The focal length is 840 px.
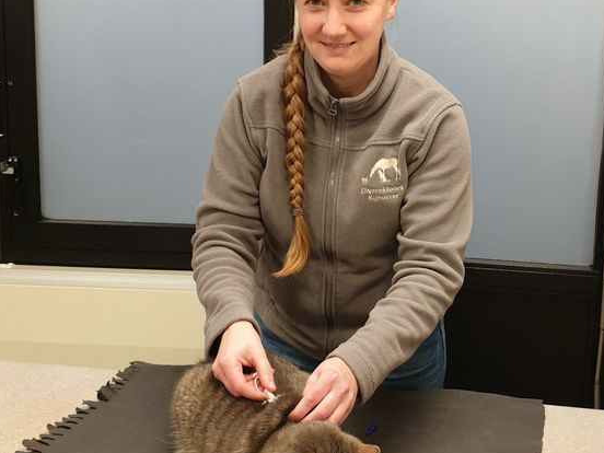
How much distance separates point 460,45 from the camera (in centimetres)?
256

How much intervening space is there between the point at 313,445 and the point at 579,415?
1.99 ft

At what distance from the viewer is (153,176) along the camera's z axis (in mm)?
2846

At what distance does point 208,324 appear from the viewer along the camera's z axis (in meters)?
1.35

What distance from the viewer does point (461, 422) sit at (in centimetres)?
139

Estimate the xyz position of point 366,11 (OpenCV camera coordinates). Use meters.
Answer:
(0.11, -0.35, 1.37)

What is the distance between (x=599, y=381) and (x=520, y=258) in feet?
1.51

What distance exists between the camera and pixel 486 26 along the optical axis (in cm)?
254

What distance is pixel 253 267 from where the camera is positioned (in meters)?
1.57

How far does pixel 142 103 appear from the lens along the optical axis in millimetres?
2800

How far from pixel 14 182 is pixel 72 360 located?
26.0 inches

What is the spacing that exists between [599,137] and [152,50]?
144 cm

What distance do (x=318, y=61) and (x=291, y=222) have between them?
0.29 m

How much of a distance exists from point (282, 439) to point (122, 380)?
564 mm

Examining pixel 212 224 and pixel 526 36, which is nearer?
pixel 212 224

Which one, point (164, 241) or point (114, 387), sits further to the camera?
point (164, 241)

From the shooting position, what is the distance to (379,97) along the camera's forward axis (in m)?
1.46

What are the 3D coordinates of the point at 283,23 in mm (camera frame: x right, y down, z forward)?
(-55, -639, 2659)

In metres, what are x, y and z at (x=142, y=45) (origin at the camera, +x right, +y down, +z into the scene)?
(-0.51, -0.59, 2.76)

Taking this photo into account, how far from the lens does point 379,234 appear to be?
4.80 feet

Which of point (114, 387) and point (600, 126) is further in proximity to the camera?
point (600, 126)
